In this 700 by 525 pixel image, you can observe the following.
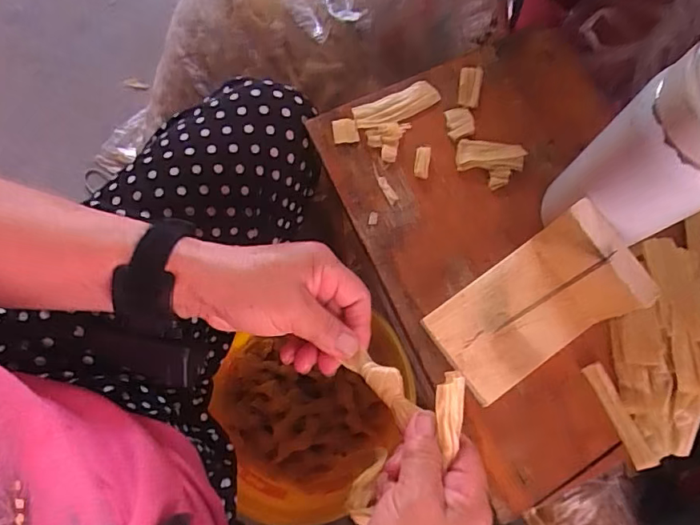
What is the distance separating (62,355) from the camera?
1.240 ft

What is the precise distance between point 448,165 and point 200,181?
7.89 inches

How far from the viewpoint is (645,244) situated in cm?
39.0

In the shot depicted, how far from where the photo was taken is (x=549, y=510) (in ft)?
2.313

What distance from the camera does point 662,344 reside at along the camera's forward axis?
1.225 feet

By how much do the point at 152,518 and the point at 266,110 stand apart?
30.8 cm

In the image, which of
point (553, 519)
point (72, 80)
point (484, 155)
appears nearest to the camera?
point (484, 155)

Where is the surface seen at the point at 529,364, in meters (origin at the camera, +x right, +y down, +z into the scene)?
(0.128, 0.073, 0.369)

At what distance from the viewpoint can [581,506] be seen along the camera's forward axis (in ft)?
2.265

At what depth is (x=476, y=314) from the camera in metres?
0.379

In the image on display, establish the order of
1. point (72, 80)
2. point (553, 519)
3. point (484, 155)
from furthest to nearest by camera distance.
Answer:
point (72, 80) → point (553, 519) → point (484, 155)

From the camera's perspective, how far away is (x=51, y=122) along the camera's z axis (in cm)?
90.7

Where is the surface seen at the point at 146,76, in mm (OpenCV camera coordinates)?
(-342, -313, 869)

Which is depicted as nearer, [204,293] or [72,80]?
[204,293]

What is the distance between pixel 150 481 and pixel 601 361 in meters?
0.321

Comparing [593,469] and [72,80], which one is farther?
[72,80]

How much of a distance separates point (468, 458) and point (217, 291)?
0.179m

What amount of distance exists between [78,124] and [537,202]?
807 millimetres

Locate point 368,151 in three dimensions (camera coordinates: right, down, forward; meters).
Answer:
(0.015, -0.092, 0.428)

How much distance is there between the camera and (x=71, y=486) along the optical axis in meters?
0.254

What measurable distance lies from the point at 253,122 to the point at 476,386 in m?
0.273

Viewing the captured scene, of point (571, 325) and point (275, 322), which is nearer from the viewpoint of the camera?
point (275, 322)

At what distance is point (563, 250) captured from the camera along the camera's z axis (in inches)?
14.41
